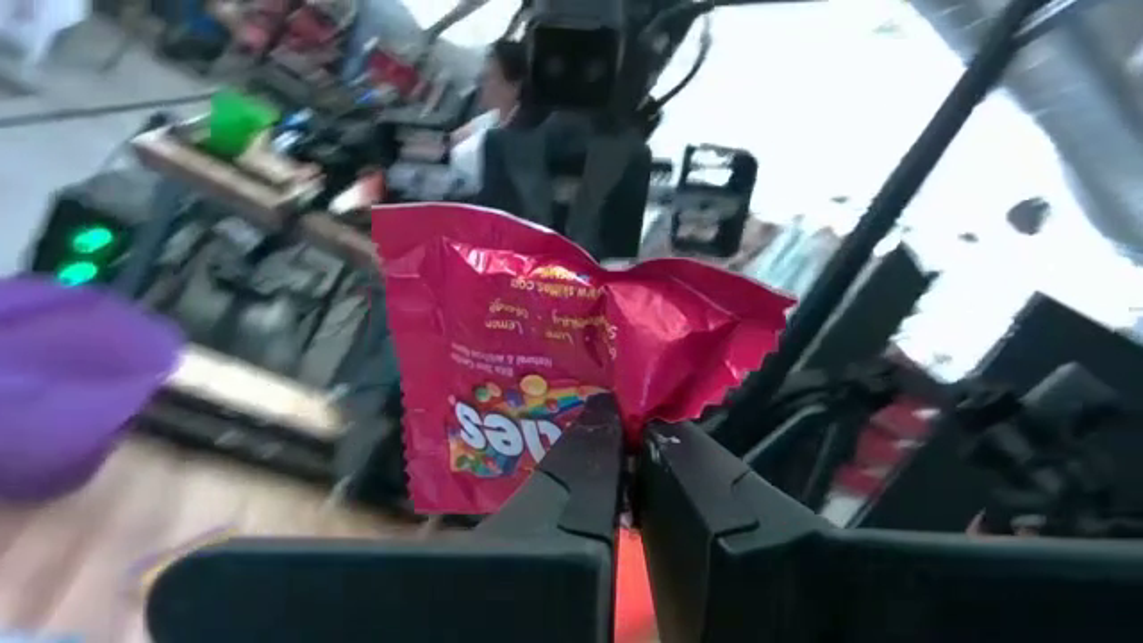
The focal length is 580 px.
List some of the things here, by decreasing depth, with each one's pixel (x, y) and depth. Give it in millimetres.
1. black box with green lights: [83, 240]; 1687 mm
2. green plastic cup: [234, 120]; 1532 mm
3. purple bowl: [77, 365]; 491 mm

